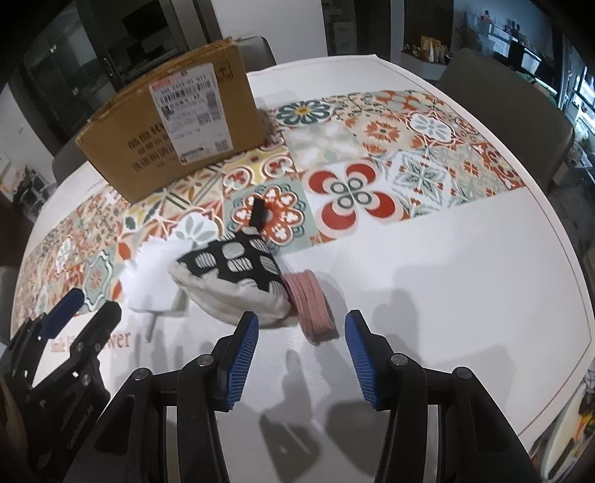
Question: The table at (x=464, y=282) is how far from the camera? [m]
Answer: Approx. 0.170 meters.

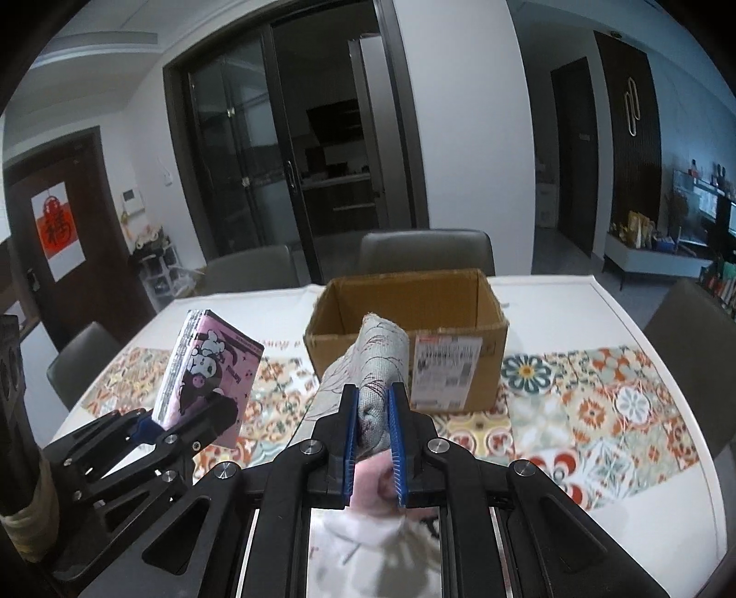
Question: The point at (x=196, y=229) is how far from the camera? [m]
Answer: Approx. 1.654 meters.

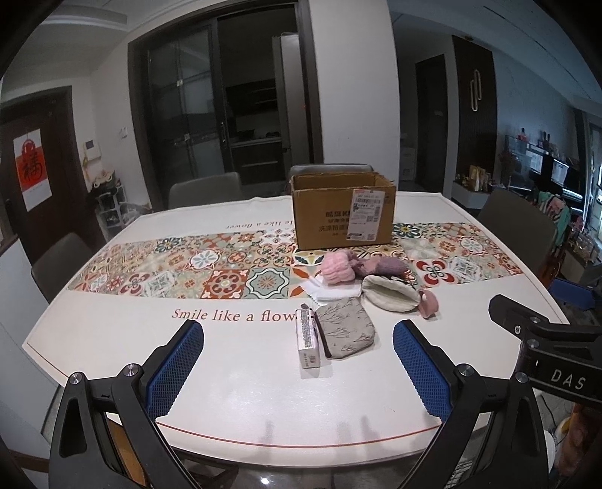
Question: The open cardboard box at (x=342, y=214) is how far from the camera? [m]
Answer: Approx. 0.499 meters.

